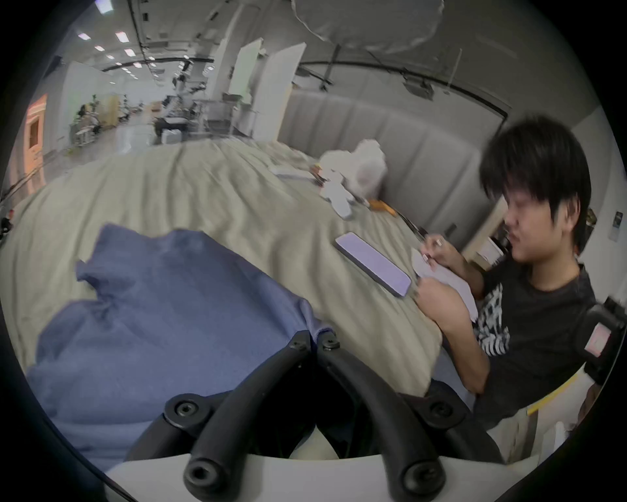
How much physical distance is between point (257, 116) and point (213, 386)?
143.64 inches

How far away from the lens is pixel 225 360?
0.128 meters

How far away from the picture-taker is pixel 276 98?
2059 mm

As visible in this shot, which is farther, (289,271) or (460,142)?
(460,142)

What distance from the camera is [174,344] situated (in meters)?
0.122

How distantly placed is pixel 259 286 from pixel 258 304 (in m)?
0.019

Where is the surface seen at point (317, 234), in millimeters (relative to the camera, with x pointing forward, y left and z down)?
(359, -8, -33)

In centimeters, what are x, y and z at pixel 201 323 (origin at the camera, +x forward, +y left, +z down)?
(14.2, 10.4, 6.7)

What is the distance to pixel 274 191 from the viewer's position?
44.5 cm

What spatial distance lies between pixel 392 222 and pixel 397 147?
0.924ft

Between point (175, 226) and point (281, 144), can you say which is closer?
point (175, 226)

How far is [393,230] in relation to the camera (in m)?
0.502

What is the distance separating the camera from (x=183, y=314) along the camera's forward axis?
0.466ft

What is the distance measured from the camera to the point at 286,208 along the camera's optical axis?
0.399m

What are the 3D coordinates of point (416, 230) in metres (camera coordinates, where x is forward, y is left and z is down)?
(0.562, -0.348, -0.070)

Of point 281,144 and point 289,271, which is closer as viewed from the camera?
point 289,271

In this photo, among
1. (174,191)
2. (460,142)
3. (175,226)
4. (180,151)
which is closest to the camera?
(175,226)

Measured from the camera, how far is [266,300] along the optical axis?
16.9cm

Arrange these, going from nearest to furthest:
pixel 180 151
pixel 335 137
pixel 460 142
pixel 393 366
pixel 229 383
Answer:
pixel 229 383, pixel 393 366, pixel 460 142, pixel 180 151, pixel 335 137

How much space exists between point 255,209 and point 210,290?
0.748 ft

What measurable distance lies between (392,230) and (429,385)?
406 millimetres

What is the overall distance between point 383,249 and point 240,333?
0.344 metres

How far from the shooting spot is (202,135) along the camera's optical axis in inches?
103.42
